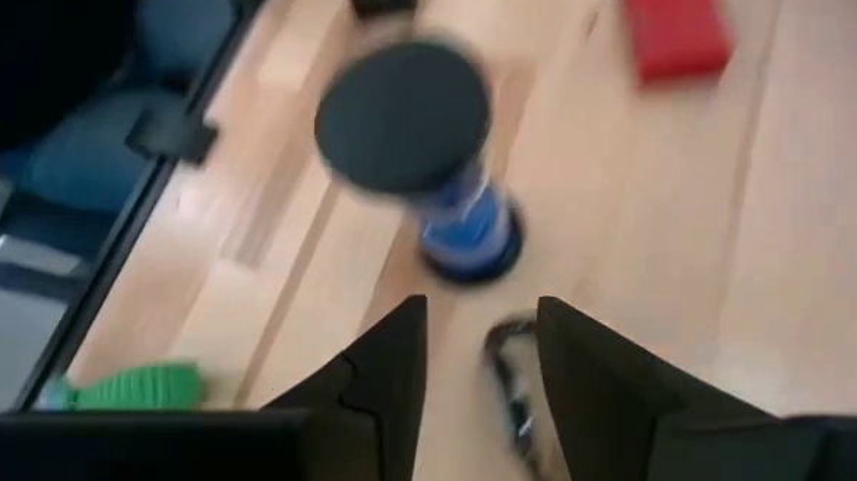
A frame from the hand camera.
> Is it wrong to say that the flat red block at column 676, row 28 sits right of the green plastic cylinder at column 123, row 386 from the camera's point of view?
no
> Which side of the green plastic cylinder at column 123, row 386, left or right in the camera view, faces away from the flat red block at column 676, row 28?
left
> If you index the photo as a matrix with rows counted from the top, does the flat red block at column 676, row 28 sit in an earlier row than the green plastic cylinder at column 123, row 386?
yes
